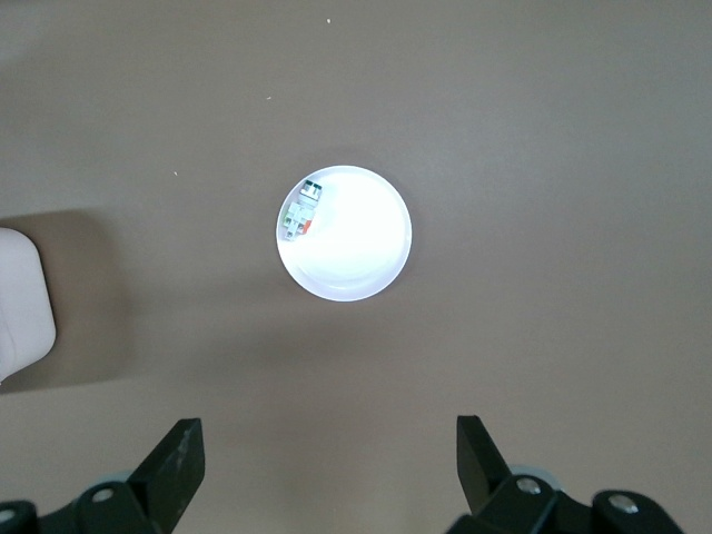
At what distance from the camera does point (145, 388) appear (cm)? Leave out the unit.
64.2
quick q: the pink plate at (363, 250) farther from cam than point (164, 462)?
Yes
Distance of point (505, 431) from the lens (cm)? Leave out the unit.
62.7
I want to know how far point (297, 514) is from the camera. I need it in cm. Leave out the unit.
65.8
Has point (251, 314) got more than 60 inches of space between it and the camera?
No
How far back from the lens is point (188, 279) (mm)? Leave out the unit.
619
